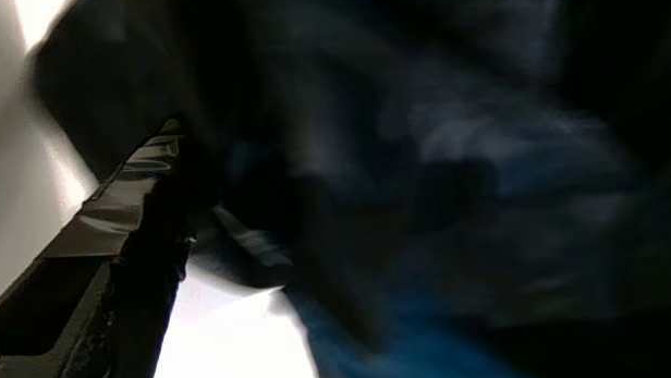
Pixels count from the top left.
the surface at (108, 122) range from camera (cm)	15
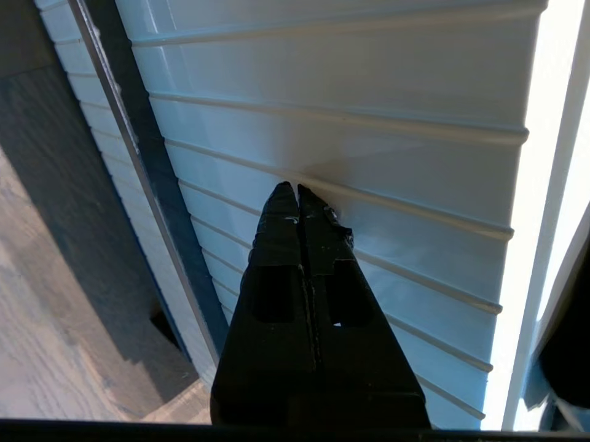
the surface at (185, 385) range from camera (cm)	61
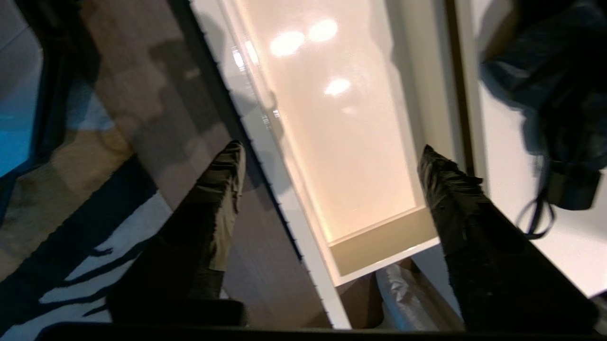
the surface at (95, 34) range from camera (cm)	55
